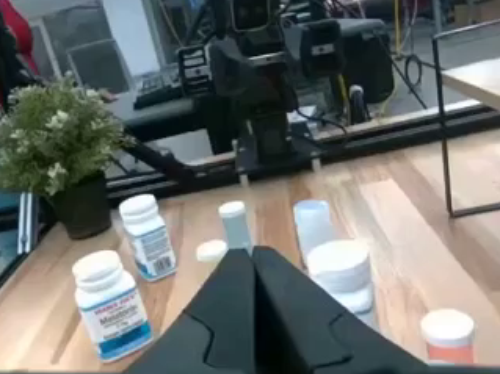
In the picture, would the round whitish cap @ <447, 324> be moved right or left to get to the white cap @ <339, 266>?
=> left
Would a finger opening of 8.5 centimetres be wide enough for the white cap @ <339, 266>? (Y/N)
=> Y
left or right: which way does the white bottle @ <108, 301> go to reach the white cap @ <339, 266>?
=> right
In camera depth, does carrying the white bottle to the round whitish cap @ <447, 324> take it farther from the lens or closer to the lens?
=> closer
For the white cap @ <339, 266> to reach the round whitish cap @ <447, 324>, which vertical direction in the image does it need to move?
=> down
